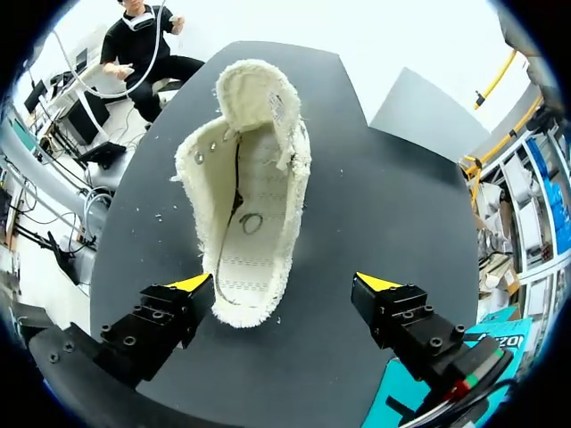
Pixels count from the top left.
1. Estimate the camera's range to point (352, 366). I need it in millimeters.
Close to 151 mm.
2. quick q: point (334, 267) farther from cam than point (277, 287)?
yes
3. Which object, point (200, 226) or point (173, 210), has more distance to the camera?
Point (173, 210) is further away.
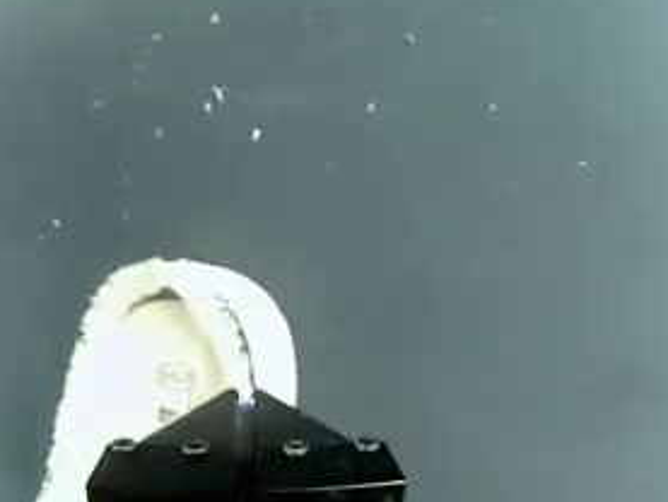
4. Estimate the camera's range to point (138, 88). I need it in millimeters.
Close to 207 mm.
5. Which object, point (131, 285) or point (374, 365), has more distance to the camera?
Point (374, 365) is further away.
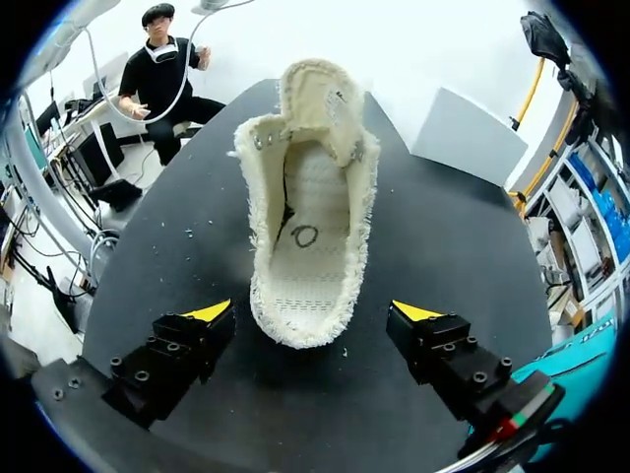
6. Estimate the camera's range to point (429, 193). I need it in millimeters.
Close to 264 mm.
7. Which object, point (390, 114) or point (142, 284), has more distance to the camera?
Point (390, 114) is further away.
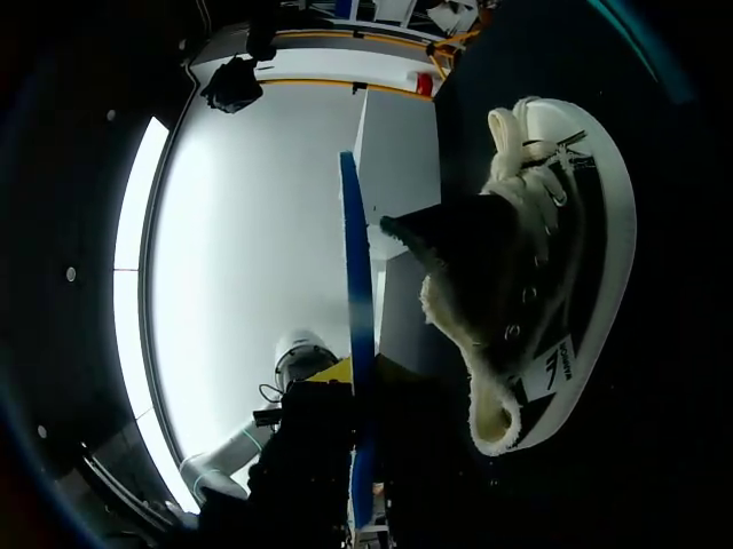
8. Estimate the camera's range to point (527, 339). I need it in millimeters.
Close to 90 mm.
